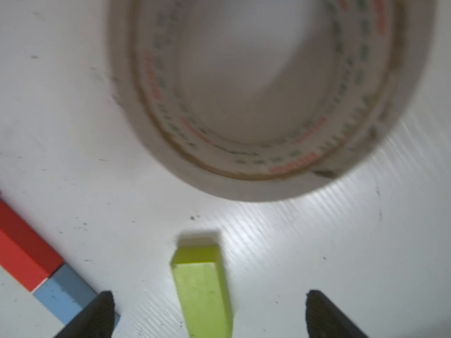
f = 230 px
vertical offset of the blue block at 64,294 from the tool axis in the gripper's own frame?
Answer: You'd move 2.4in down.
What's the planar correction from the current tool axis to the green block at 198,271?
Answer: You'd move 0.2in to the left and 0.9in down.
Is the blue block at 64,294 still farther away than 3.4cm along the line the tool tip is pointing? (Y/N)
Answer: Y.
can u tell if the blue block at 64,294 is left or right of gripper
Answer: Left for the blue block at 64,294.
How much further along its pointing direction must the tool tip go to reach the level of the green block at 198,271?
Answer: 1.5in along the approach axis.
